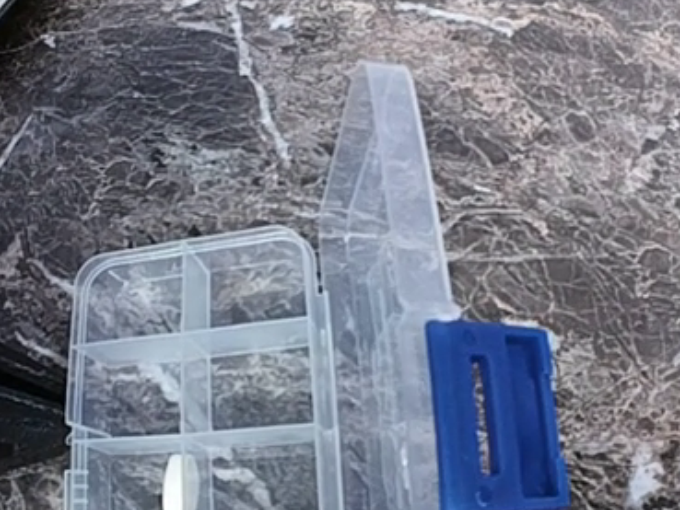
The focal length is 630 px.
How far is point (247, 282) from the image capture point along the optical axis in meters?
0.164

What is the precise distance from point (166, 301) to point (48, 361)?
4.5 cm

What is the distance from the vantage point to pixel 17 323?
0.584 feet

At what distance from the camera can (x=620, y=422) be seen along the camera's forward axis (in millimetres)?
143

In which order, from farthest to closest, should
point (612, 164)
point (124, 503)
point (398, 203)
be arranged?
point (612, 164) > point (124, 503) > point (398, 203)

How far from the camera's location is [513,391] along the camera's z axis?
8.1cm

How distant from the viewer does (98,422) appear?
15.1 centimetres

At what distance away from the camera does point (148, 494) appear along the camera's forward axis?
148mm

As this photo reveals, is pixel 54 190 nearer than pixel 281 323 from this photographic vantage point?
No

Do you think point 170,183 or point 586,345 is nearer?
point 586,345

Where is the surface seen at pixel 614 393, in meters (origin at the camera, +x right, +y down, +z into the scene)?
(0.070, 0.033, 0.146)

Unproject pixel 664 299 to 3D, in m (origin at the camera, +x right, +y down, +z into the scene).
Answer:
(0.087, 0.010, 0.155)

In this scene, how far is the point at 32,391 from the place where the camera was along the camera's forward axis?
14.8cm

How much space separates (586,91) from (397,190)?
122 millimetres

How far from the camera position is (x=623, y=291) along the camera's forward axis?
0.516 ft

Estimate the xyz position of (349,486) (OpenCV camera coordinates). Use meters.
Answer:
(0.003, 0.055, 0.144)

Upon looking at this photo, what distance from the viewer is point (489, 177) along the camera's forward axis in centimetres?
17.7

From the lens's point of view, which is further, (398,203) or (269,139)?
(269,139)

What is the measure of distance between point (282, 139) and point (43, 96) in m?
0.102

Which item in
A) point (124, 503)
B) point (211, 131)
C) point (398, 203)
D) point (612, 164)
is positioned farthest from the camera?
point (211, 131)

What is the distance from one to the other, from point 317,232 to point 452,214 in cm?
3.8

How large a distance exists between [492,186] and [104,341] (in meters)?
0.114

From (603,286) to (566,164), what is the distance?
38 mm
